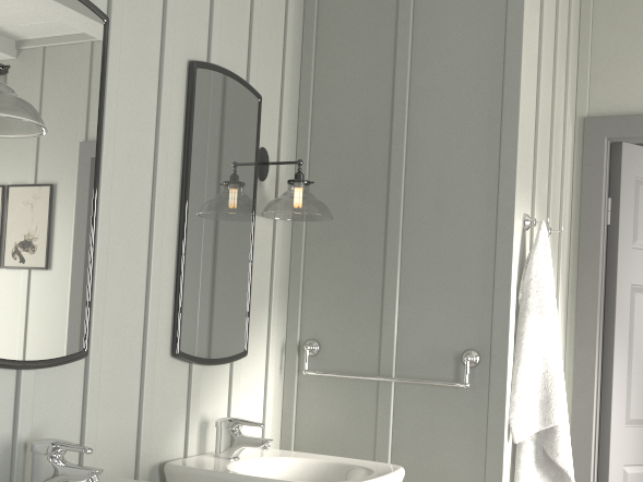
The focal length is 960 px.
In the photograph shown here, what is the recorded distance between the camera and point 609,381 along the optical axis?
3916mm

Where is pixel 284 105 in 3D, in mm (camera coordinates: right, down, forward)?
(-126, -454, 3251)

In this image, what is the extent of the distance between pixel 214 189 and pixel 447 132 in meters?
0.82

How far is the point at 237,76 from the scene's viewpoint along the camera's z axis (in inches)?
115

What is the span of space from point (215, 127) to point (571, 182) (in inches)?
69.0

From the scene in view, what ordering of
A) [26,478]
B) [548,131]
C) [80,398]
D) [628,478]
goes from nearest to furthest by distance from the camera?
[26,478], [80,398], [548,131], [628,478]

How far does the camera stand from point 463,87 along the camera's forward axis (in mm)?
3165

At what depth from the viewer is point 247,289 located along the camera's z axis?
301 centimetres

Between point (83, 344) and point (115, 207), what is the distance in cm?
36

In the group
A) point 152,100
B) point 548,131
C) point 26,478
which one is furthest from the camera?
point 548,131

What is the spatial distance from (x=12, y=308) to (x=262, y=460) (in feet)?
3.52

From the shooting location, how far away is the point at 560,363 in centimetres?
312

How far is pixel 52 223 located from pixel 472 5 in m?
1.66

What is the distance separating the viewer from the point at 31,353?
2.09m

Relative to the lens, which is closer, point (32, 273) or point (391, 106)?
point (32, 273)

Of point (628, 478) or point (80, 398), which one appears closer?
point (80, 398)

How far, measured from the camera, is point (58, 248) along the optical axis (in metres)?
2.17

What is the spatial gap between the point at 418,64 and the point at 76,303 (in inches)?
60.0

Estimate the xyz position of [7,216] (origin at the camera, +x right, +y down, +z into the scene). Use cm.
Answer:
(-67, -5, 202)

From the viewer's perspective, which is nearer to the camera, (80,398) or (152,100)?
(80,398)

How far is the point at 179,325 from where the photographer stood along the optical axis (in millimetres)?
2643

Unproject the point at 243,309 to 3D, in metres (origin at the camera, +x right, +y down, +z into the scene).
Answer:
(-0.24, 0.21, 2.99)

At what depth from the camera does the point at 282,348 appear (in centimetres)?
328
